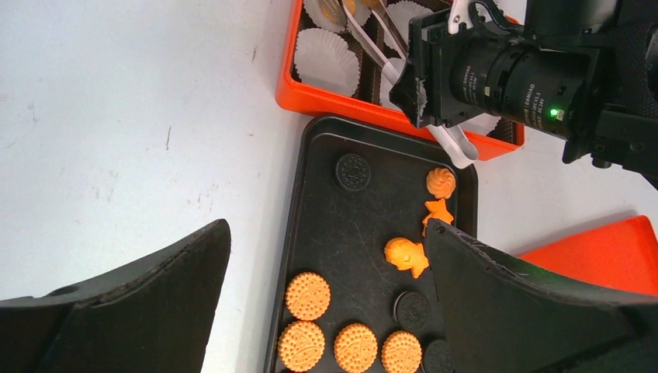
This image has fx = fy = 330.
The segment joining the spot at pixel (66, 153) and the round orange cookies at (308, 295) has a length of 27.0cm.
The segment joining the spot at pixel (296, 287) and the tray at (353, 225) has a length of 9.7cm.
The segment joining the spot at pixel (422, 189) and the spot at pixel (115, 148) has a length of 34.9cm.
